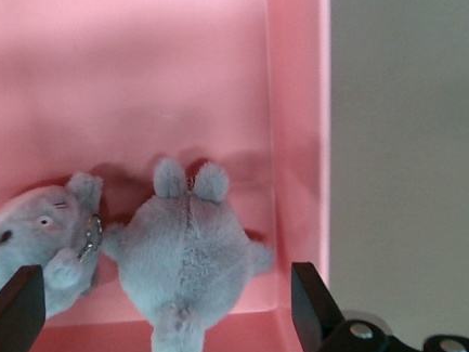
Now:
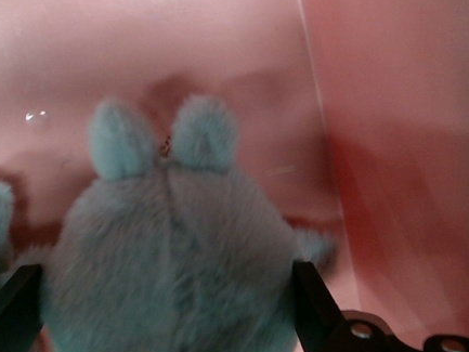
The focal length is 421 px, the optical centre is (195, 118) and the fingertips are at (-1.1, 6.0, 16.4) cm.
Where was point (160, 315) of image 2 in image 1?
[174, 264]
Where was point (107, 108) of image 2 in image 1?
[166, 163]
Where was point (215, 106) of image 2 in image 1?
[218, 171]
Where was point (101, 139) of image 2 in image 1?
[161, 177]
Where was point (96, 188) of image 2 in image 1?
[154, 200]
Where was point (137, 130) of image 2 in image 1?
[178, 176]
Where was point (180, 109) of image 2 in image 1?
[201, 168]
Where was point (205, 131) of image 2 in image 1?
[211, 182]
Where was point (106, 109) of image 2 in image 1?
[166, 163]
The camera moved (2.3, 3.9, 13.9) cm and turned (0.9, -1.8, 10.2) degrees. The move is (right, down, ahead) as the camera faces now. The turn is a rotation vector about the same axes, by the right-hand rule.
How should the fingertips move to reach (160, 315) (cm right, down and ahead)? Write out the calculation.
Match in image 1: (174, 264)
Lens distortion: small
With the camera's turn undone = (174, 264) rotated by (-0.9, 1.8, -10.2) degrees = (214, 272)
Shift in x = 214 - 160 = 54 px
Pixels from centre = 214 - 195 = 19 px
Depth = (focal length * move right - pixels from centre * move ahead) / shift = (421 * 2.3 - 19 * 13.9) / 54 = (968.3 - 264.1) / 54 = 704.2 / 54 = 13.0 cm
Right of the camera = (x - centre x) * depth / focal length = (160 - 195) * 13.0 / 421 = -1.1 cm
Down from the camera = (y - centre y) * depth / focal length = (315 - 118) * 13.0 / 421 = 6.1 cm
From the fingertips = (right, down, depth) - fingertips = (-1.1, 6.1, 13.0) - (-1.1, 6.0, 16.4) = (0.0, 0.1, -3.4) cm
Between the fingers? maybe
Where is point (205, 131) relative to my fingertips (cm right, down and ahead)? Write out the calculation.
Match in image 1: (211, 182)
Lens distortion: small
With the camera's turn undone = (211, 182) rotated by (-0.9, 1.8, -10.2) degrees = (236, 184)
Shift in y = 184 - 131 = 53 px
Pixels from centre = 184 - 118 = 66 px
Depth = (focal length * move down - pixels from centre * move ahead) / shift = (421 * 3.9 - 66 * 13.9) / 53 = (1641.9 - 917.4) / 53 = 724.5 / 53 = 13.7 cm
Right of the camera = (x - centre x) * depth / focal length = (205 - 195) * 13.7 / 421 = 0.3 cm
Down from the camera = (y - centre y) * depth / focal length = (131 - 118) * 13.7 / 421 = 0.4 cm
From the fingertips = (right, down, depth) - fingertips = (0.3, 0.4, 13.7) - (-1.1, 6.0, 16.4) = (1.4, -5.6, -2.7) cm
Between the fingers? no
